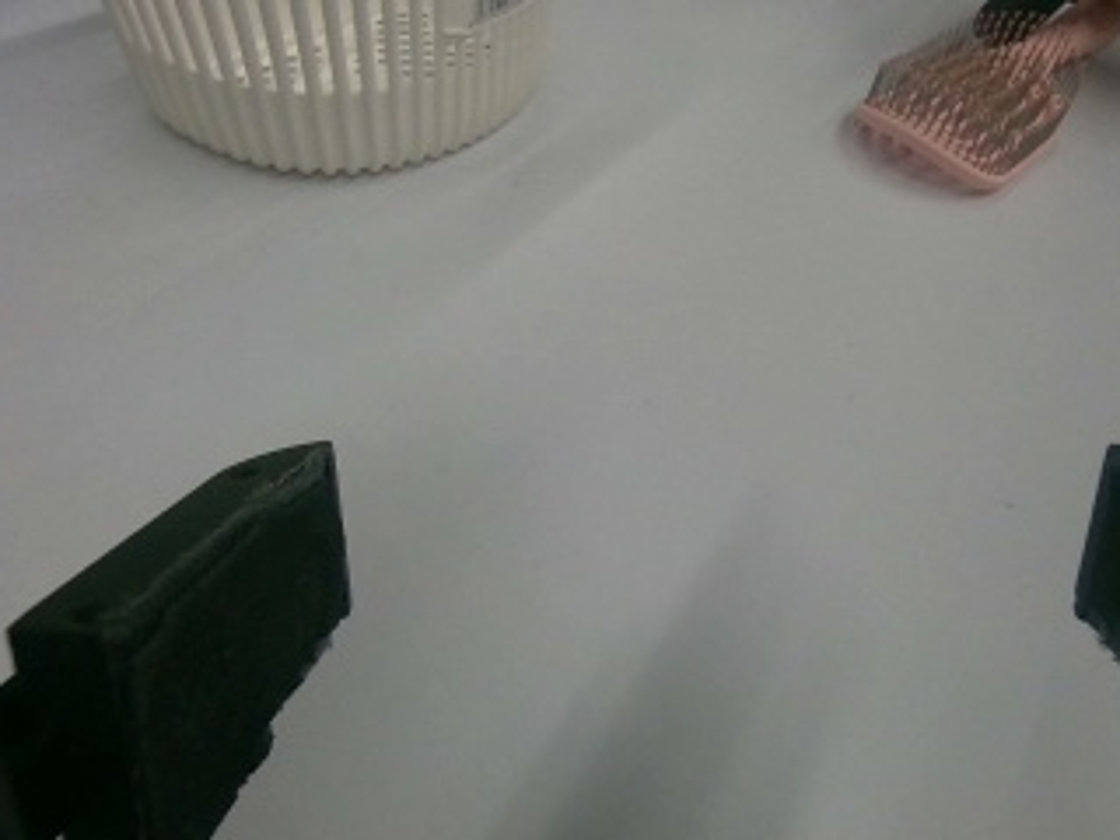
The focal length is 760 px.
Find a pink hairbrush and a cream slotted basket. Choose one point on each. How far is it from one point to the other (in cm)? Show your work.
Pink hairbrush: at (967, 103), depth: about 32.7 cm
Cream slotted basket: at (316, 85), depth: about 22.3 cm
Offset across the image: about 24.0 cm
Depth offset = 32.7 - 22.3 = 10.4 cm
Total distance = sqrt(offset across the image^2 + depth offset^2) = sqrt(24.0^2 + 10.4^2) = 26.2 cm
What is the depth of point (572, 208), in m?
0.265
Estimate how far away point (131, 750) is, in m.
0.056
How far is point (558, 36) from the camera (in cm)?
34.4
